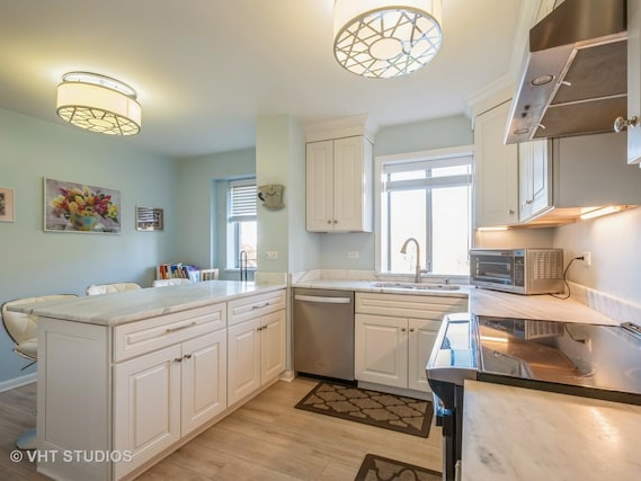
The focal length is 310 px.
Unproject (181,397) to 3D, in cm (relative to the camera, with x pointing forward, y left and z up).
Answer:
(193, 83, -95)

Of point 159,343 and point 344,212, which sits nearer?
point 159,343

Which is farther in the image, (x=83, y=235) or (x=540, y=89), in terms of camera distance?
(x=83, y=235)

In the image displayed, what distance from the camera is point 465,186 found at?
9.81ft

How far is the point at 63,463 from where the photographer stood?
1.71 metres

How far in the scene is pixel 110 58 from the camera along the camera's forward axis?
6.89ft

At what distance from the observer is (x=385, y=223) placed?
3353 mm

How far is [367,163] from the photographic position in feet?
10.4

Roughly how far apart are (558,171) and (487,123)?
121 centimetres

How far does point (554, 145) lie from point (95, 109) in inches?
110

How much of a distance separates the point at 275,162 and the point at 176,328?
1.76 metres

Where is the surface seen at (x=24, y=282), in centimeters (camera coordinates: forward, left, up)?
(299, 272, -38)

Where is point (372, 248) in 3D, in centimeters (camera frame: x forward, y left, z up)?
(331, -56, -8)

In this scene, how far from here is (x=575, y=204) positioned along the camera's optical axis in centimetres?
140

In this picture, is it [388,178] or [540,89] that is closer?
[540,89]

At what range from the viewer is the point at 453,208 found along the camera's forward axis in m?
3.07

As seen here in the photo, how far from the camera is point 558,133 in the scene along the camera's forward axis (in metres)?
1.26

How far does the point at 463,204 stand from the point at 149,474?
313 cm

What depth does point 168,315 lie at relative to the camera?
184 centimetres

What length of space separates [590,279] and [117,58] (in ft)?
10.6

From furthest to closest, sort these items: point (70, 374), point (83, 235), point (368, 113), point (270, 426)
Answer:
point (83, 235) → point (368, 113) → point (270, 426) → point (70, 374)

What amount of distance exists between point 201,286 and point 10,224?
6.10ft

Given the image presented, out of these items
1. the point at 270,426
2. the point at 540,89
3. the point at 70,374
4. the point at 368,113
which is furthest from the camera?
the point at 368,113
